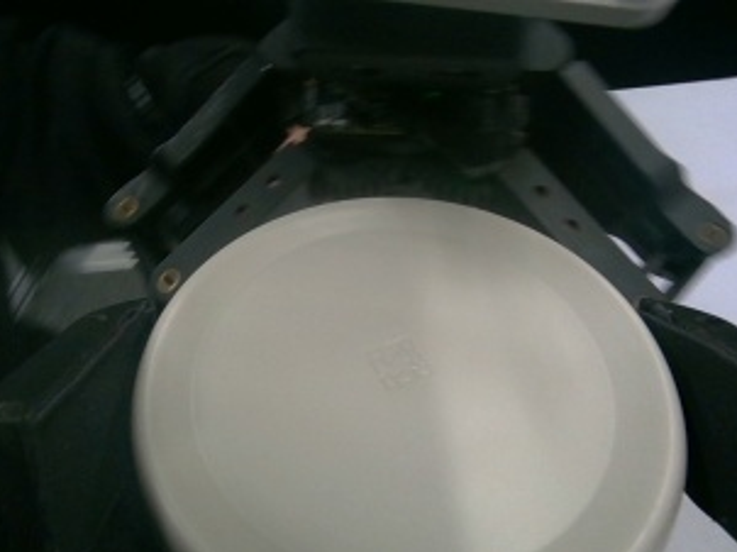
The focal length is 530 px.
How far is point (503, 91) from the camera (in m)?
0.11
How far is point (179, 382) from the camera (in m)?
0.07
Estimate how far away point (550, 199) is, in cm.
11.4
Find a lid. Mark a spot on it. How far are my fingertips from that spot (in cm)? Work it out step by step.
Where the fingertips would meet: at (385, 323), depth ≈ 11.2 cm
Lid: at (411, 416), depth ≈ 7.2 cm
Forward = object depth − fingertip depth = 7.2 − 11.2 = -4.0 cm
Right of the fingertips ≈ 0.0 cm
Down from the fingertips ≈ 1.0 cm
Distance = √(forward² + right² + down²) = √((-4.0)² + 0.0² + 1.0²) = 4.1 cm
